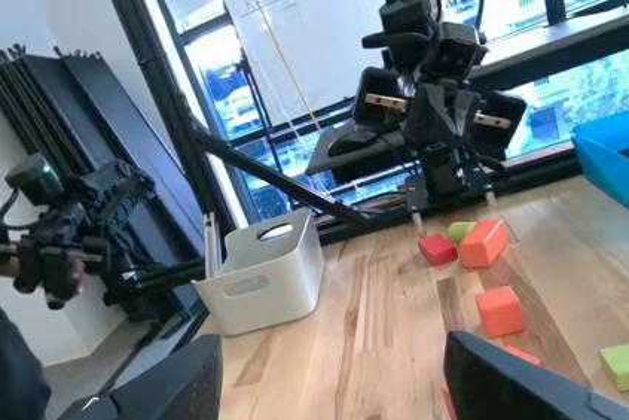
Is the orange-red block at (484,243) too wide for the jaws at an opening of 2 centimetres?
Yes.
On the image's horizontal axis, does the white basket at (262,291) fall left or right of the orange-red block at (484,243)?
Left.
